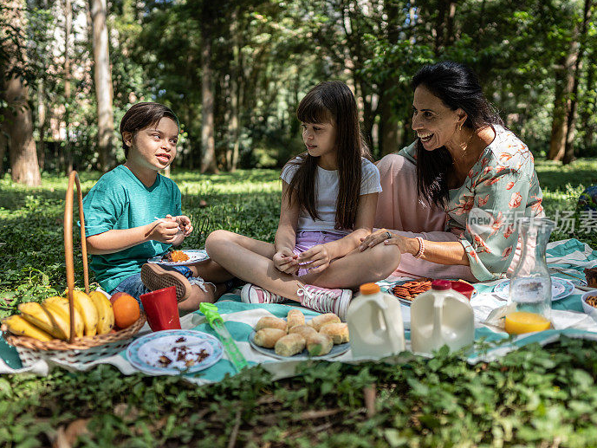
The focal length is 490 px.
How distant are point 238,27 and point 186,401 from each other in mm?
17977

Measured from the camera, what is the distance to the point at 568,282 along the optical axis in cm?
294

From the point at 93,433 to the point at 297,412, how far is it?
0.72 m

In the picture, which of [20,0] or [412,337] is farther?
[20,0]

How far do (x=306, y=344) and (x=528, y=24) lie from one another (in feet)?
37.5

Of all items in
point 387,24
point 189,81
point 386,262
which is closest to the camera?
point 386,262

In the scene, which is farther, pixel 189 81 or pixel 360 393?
pixel 189 81

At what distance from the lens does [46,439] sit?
177 centimetres

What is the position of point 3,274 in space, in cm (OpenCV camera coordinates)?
(-219, 37, 374)

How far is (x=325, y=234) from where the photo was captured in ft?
11.2

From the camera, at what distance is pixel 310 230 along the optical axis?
3.47 meters

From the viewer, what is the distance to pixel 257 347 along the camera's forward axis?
236 centimetres

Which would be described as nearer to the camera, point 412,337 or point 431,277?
point 412,337

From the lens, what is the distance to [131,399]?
1963 mm

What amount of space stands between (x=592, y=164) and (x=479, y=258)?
48.9 ft

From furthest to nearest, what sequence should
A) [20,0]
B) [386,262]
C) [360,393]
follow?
[20,0], [386,262], [360,393]

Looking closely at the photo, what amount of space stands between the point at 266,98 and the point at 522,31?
1434 cm

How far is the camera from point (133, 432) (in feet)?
5.88

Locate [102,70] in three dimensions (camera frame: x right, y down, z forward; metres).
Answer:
(-4.53, -3.55, 11.52)

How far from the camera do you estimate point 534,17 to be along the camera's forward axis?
11.6 m

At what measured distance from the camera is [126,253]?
3157 mm

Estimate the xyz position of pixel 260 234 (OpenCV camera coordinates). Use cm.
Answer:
(-39, 11, 508)

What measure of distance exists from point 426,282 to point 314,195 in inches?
37.9
